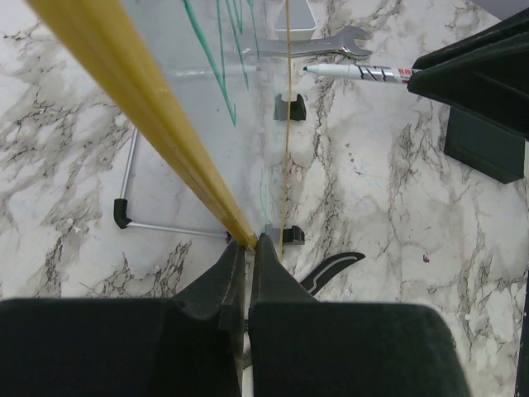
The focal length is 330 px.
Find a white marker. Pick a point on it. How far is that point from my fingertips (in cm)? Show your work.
Where the fingertips would meet: at (252, 243), depth ≈ 14.9 cm
White marker: at (357, 72), depth ≈ 22.2 cm
Ahead = object depth − fingertip depth = 22.2 − 14.9 = 7.3 cm
Right of the fingertips ≈ 6.9 cm
Down from the fingertips ≈ -10.8 cm
Straight-line distance = √(ahead² + right² + down²) = √(7.3² + 6.9² + (-10.8)²) = 14.7 cm
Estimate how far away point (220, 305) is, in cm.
7.3
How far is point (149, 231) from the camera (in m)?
0.291
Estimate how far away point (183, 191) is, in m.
0.310
